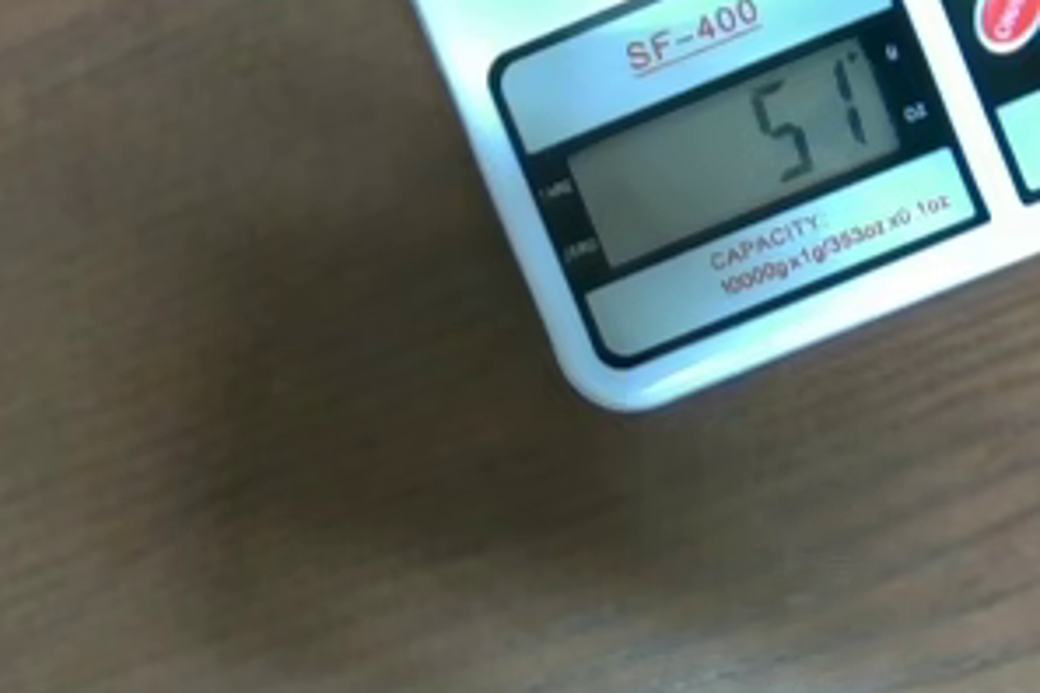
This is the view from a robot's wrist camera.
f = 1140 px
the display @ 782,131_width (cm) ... 2.1
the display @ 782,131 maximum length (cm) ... 5.1
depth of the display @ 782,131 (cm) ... 18.4
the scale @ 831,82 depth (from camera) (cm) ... 18.4
